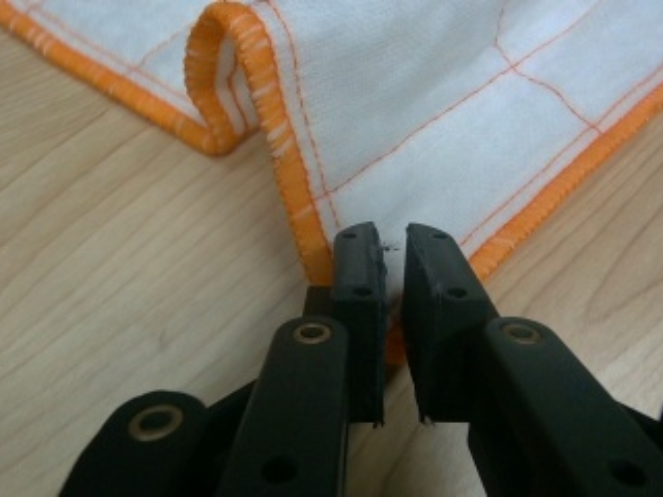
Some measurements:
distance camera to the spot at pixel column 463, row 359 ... 7.4 centimeters
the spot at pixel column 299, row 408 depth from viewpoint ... 5.6 centimeters
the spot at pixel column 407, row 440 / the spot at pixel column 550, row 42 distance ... 12.9 centimeters
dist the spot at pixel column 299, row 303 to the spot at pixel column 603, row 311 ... 7.7 centimeters
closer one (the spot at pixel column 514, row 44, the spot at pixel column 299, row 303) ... The spot at pixel column 299, row 303
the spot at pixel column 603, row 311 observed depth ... 11.1 centimeters
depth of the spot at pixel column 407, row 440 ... 10.0 centimeters
